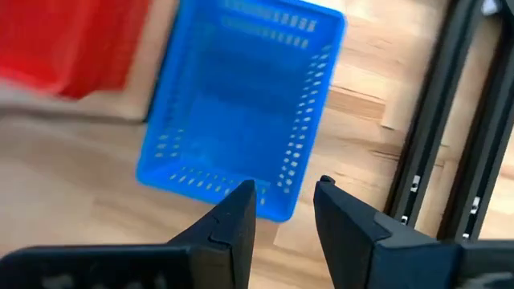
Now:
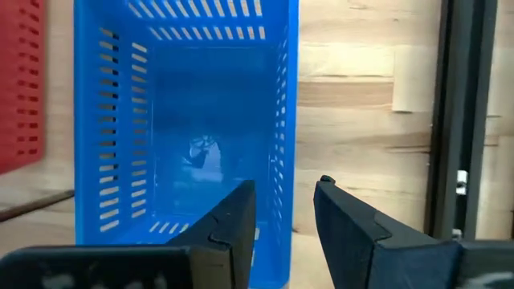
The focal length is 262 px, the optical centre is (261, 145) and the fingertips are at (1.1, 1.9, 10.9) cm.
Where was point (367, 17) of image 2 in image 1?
[379, 54]
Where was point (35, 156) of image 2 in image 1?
[116, 89]
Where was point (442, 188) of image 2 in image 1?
[402, 186]
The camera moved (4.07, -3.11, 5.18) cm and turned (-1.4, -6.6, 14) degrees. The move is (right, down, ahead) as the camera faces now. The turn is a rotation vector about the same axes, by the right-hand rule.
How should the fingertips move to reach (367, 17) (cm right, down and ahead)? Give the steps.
In image 1: (379, 54)
Lens distortion: small
Corrected for the turn = (379, 54) rotated by (1.4, 6.6, -14) degrees = (390, 10)
Parallax in x = 390 - 367 = 23 px
Pixels from centre = 390 - 261 = 129 px
Depth = (focal length * move right - pixels from centre * move ahead) / parallax = (262 * 4.07 - 129 * 5.18) / 23 = (1066.34 - 668.22) / 23 = 398.12 / 23 = 17.3 cm
Right of the camera = (x - centre x) * depth / focal length = (367 - 261) * 17.3 / 262 = 7.0 cm
Down from the camera = (y - centre y) * depth / focal length = (17 - 145) * 17.3 / 262 = -8.5 cm
From the fingertips = (right, down, depth) - fingertips = (7.0, -8.5, 17.3) - (1.1, 1.9, 10.9) = (5.9, -10.4, 6.4) cm
Between the fingers? no
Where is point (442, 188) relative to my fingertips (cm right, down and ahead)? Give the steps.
In image 1: (402, 186)
Lens distortion: small
Corrected for the turn = (402, 186) rotated by (1.4, 6.6, -14) degrees = (449, 141)
Parallax in y = 141 - 188 = -47 px
Pixels from centre = 141 - 145 = -4 px
Depth = (focal length * move down - pixels from centre * move ahead) / parallax = (262 * (-3.11) - (-4) * 5.18) / (-47) = (-814.82 - (-20.72)) / (-47) = -794.1 / (-47) = 16.9 cm
Right of the camera = (x - centre x) * depth / focal length = (442 - 261) * 16.9 / 262 = 11.7 cm
Down from the camera = (y - centre y) * depth / focal length = (188 - 145) * 16.9 / 262 = 2.8 cm
From the fingertips = (right, down, depth) - fingertips = (11.7, 2.8, 16.9) - (1.1, 1.9, 10.9) = (10.6, 0.9, 6.0) cm
Between the fingers? no
